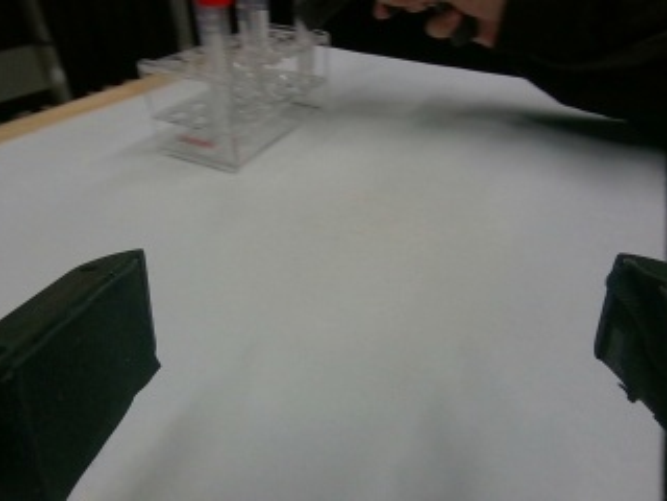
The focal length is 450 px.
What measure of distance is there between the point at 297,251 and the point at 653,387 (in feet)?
0.704

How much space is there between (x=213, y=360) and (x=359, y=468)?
83 millimetres

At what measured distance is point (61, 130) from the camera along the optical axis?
41.6 centimetres

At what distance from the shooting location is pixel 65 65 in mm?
2057

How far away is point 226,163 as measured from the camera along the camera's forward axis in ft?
1.160

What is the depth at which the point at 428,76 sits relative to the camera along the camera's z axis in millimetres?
554

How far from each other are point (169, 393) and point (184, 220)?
0.137 metres

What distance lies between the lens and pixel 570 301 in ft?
0.789

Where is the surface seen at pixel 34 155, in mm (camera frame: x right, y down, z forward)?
(-250, -79, 374)

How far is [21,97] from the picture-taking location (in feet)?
5.149

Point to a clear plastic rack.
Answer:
(234,99)

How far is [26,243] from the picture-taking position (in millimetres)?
279

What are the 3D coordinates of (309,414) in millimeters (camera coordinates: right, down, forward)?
(-10, 68, 187)

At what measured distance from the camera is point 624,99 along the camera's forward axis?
367mm

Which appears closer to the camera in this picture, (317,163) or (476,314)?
(476,314)

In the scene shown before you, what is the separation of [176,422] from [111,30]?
2.492 meters

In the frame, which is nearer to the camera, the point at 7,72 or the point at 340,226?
the point at 340,226

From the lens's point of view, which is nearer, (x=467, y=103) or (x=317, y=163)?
(x=317, y=163)
